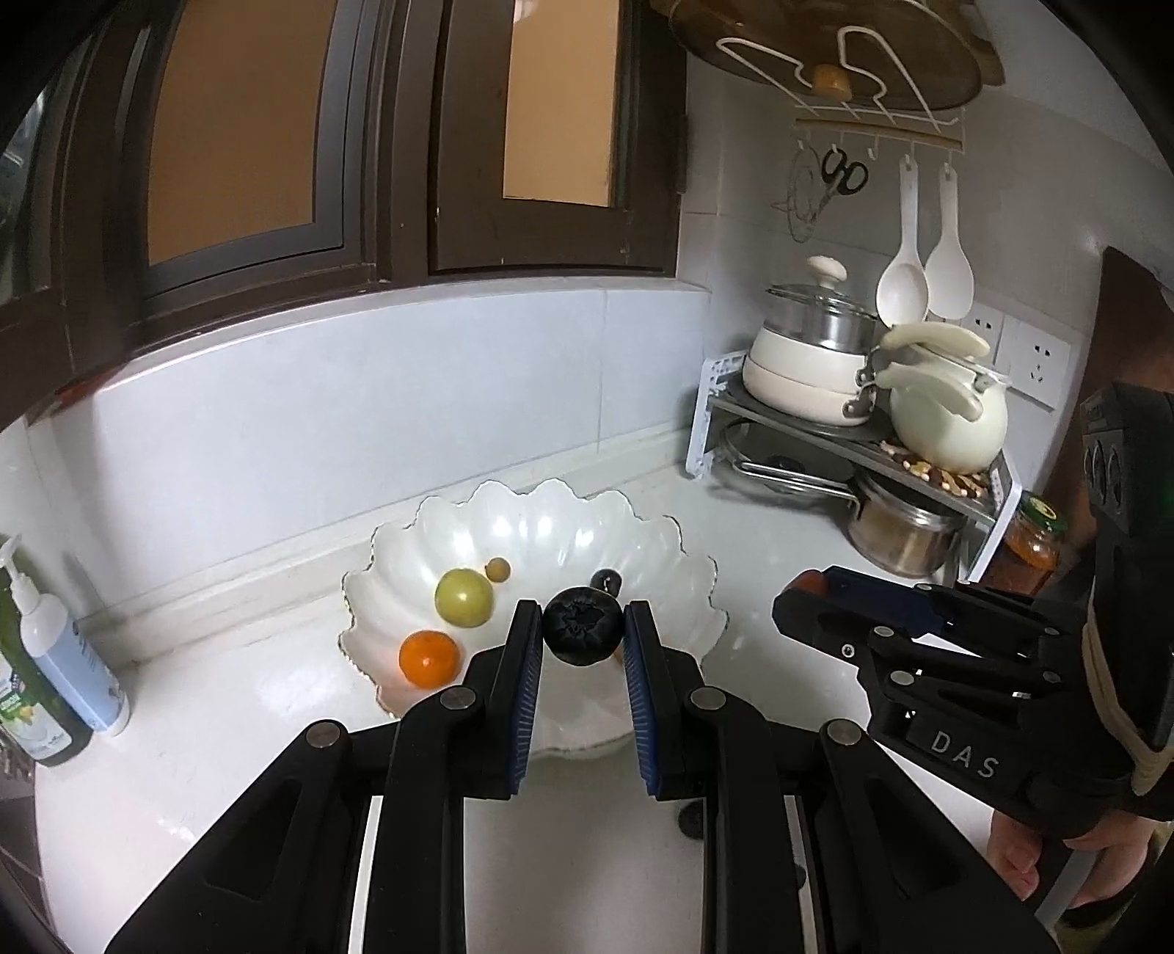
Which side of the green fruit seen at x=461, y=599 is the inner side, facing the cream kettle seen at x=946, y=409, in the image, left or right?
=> right
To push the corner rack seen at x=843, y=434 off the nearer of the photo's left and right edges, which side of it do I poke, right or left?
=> left
